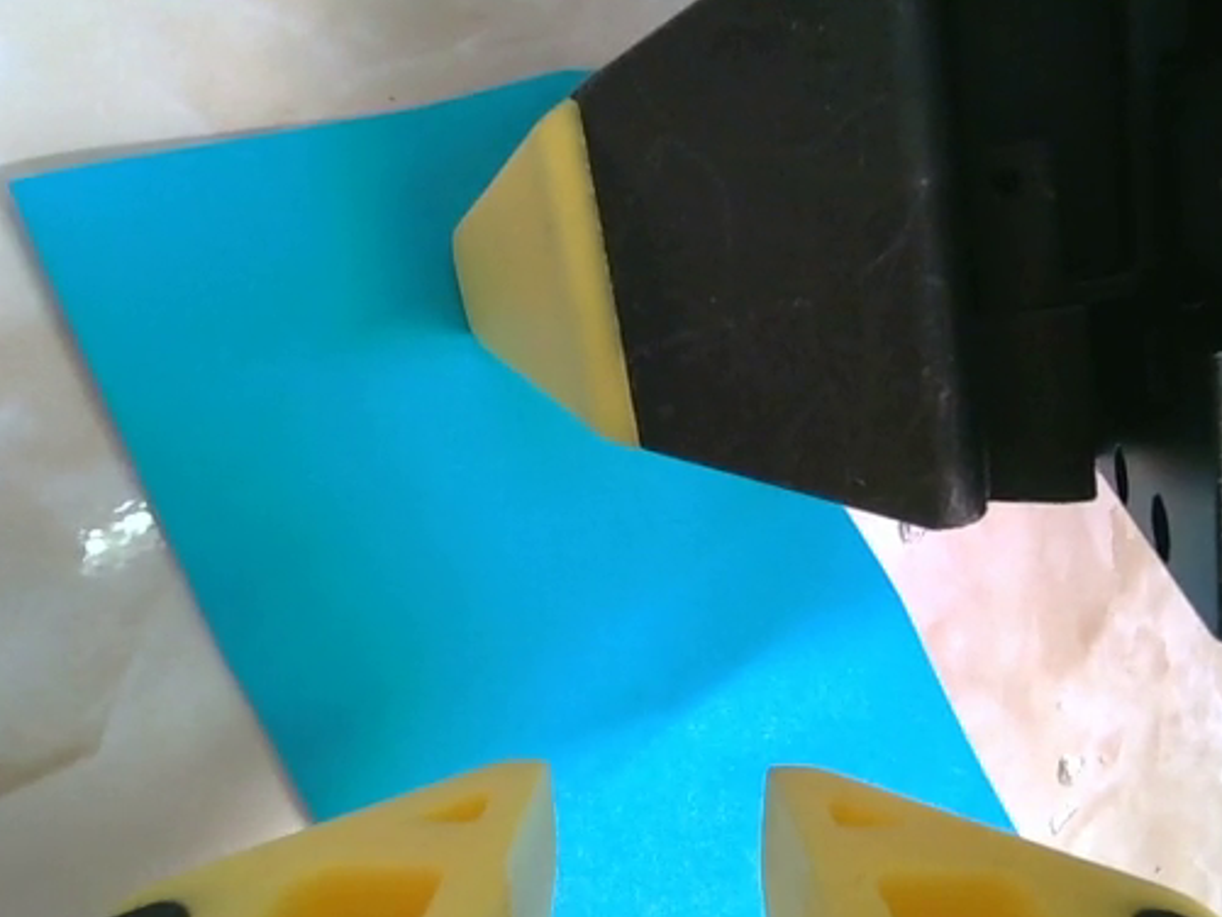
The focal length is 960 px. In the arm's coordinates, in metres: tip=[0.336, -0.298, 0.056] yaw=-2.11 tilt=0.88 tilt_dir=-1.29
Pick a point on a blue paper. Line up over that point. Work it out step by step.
Blue paper: pixel (450, 584)
Spot straight below the gripper: (468, 757)
Gap right in the picture ≈ -0.004 m
Gap up in the picture ≈ 0.022 m
Picture right, in the arm's axes = (cos(yaw), sin(yaw)) = (cos(-2.11), sin(-2.11)) = (-0.513, -0.858)
Picture up, in the arm's axes = (-sin(yaw), cos(yaw)) = (0.858, -0.513)
Move = gap right · picture right + gap up · picture up = -0.004 · (-0.513, -0.858) + 0.022 · (0.858, -0.513) = (0.021, -0.008) m
New position = tip + move = (0.336, -0.298) + (0.021, -0.008) = (0.357, -0.306) m
Length of the move = √(0.021² + (-0.008)²) = 0.022 m
Lined up already (within 0.02 m)? 0.022 ≥ 0.02, so no
